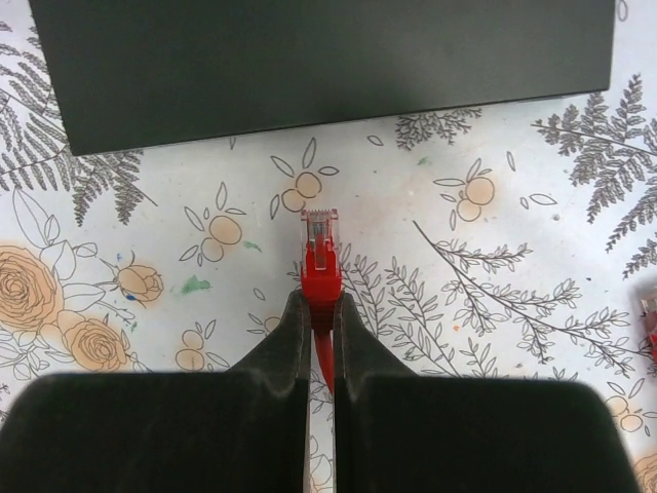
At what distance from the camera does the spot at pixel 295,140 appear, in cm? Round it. About 14 cm from the camera.
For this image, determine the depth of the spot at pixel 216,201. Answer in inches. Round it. Roughly 6 in from the viewpoint.
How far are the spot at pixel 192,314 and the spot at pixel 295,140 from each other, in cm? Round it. Around 8 cm, point to point.
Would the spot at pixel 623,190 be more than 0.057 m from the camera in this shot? Yes.
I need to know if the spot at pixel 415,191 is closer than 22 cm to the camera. Yes.
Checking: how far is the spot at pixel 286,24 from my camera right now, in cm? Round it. I'd estimate 11 cm.
